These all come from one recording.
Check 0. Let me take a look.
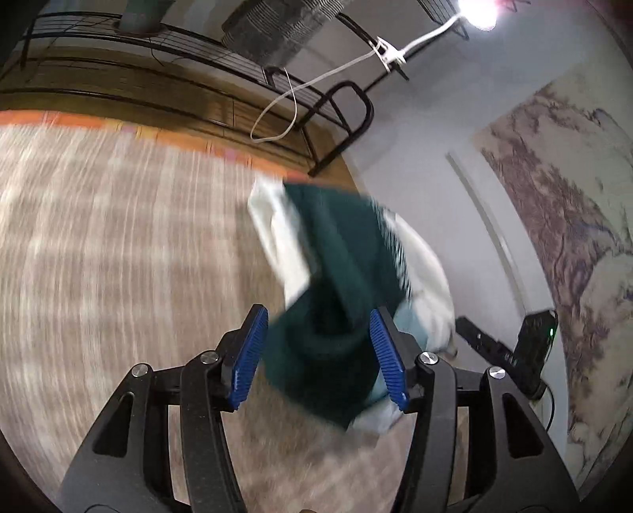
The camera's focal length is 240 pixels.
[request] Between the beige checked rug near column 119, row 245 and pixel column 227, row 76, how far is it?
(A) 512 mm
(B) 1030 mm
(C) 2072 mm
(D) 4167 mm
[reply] (B) 1030 mm
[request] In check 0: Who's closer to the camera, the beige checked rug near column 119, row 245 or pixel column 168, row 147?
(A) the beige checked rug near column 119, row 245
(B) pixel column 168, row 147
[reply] (A) the beige checked rug near column 119, row 245
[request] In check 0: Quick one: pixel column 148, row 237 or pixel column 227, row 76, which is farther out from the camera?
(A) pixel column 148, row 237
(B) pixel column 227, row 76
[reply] (B) pixel column 227, row 76
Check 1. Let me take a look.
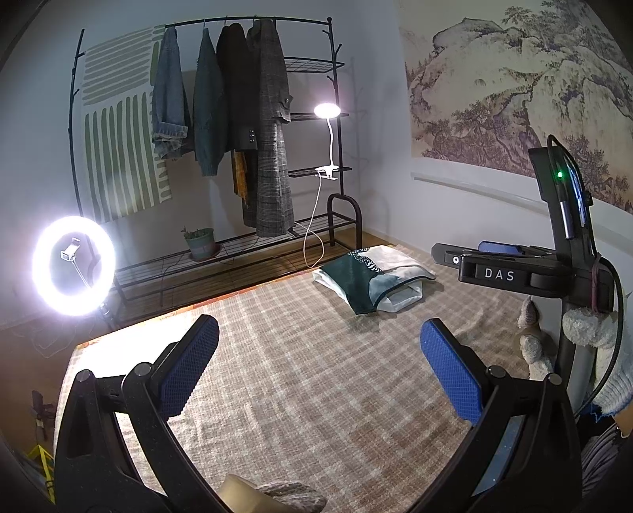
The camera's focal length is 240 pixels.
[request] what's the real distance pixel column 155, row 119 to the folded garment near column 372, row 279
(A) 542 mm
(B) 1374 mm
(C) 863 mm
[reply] (C) 863 mm
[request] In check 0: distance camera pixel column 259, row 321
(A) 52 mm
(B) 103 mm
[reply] (B) 103 mm
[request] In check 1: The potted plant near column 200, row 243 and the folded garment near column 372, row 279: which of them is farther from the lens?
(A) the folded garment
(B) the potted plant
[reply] (B) the potted plant
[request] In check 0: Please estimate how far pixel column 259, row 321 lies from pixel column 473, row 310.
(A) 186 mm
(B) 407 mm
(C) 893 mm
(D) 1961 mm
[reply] (C) 893 mm
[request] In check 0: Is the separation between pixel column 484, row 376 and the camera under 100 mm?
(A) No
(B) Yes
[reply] (B) Yes
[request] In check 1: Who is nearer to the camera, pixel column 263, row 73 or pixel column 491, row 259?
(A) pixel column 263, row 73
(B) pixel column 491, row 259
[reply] (B) pixel column 491, row 259
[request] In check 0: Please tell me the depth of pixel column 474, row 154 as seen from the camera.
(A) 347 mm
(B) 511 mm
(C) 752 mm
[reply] (C) 752 mm
